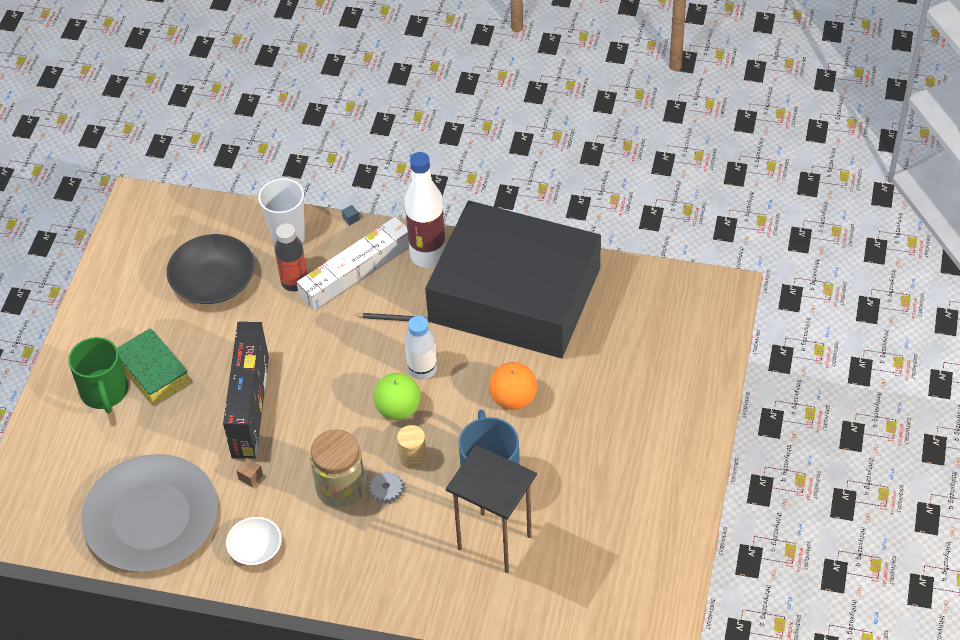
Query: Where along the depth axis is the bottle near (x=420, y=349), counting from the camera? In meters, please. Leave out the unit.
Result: 2.92
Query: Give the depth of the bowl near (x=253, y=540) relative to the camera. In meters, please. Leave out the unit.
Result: 2.81
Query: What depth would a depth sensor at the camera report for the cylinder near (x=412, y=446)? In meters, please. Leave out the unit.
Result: 2.84
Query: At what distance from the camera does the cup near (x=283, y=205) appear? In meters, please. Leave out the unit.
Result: 3.14
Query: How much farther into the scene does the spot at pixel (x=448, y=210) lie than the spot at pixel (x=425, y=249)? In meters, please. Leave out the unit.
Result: 0.99
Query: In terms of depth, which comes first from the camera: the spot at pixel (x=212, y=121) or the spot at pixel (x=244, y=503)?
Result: spot at pixel (x=244, y=503)
